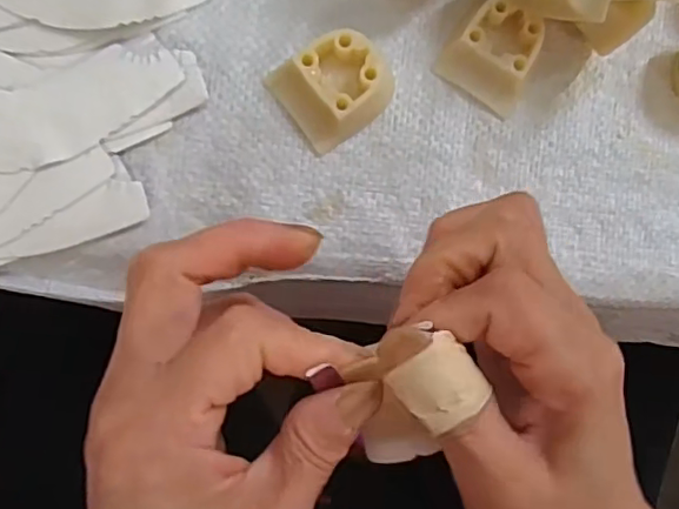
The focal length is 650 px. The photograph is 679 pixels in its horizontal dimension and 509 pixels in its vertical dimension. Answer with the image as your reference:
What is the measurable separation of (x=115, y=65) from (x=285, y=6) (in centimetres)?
7.1

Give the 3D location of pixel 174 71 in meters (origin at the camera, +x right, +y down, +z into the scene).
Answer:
(-0.062, -0.070, 0.262)

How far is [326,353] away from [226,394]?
0.03 meters

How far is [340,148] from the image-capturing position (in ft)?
0.89

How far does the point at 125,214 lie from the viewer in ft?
0.85

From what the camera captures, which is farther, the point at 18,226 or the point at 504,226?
the point at 18,226

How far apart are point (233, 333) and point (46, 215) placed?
0.401ft

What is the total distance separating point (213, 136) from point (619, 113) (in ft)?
0.57

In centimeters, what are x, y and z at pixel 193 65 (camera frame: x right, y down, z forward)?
(-5.6, -7.3, 26.6)

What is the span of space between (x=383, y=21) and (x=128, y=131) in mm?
112

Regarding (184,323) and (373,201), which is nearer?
(184,323)

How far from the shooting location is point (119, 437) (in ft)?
0.52

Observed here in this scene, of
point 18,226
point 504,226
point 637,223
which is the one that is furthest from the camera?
point 637,223

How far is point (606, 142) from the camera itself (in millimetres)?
281

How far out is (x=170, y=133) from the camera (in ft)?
0.87

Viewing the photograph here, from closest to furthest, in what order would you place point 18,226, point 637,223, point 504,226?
point 504,226 < point 18,226 < point 637,223

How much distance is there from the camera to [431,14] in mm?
281

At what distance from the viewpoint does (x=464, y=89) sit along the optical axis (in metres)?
0.28

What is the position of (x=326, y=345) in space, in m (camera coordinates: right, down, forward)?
(-0.003, 0.025, 0.182)

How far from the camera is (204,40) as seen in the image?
27.2 centimetres

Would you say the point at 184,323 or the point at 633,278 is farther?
the point at 633,278

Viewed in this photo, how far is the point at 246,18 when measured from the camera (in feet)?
0.90
